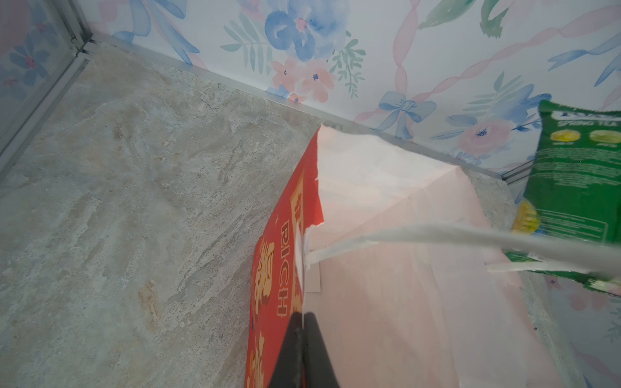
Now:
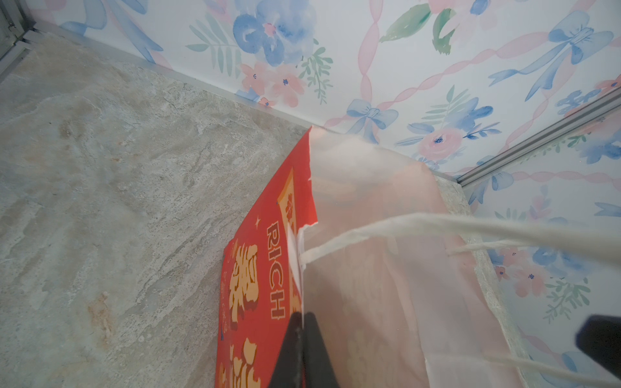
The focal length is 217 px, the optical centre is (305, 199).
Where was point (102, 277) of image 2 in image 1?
[149, 266]
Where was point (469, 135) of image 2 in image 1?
[519, 127]
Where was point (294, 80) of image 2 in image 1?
[324, 75]
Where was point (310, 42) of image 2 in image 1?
[342, 34]
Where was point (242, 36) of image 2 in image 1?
[273, 33]
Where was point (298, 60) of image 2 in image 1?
[329, 54]
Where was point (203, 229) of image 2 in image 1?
[236, 225]
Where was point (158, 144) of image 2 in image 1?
[196, 143]
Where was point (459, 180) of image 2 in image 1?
[504, 177]
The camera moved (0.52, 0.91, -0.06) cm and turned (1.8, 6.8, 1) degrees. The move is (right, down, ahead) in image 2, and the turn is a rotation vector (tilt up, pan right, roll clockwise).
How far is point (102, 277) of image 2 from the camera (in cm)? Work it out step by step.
Same point in image 1: (149, 266)
Lens distortion: small
Corrected for the turn = (149, 266) rotated by (-1.8, -6.8, -1) degrees = (105, 284)
Parallax in y = 284 - 277 = 7 px, too small to triangulate
Depth ≈ 26.3 cm
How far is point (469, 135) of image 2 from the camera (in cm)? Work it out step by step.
Same point in image 1: (519, 127)
Lens distortion: small
Corrected for the turn = (519, 127) rotated by (-1.8, -6.8, -1) degrees = (471, 138)
Parallax in y = 138 - 135 = 3 px, too small to triangulate
Depth ≈ 65.5 cm
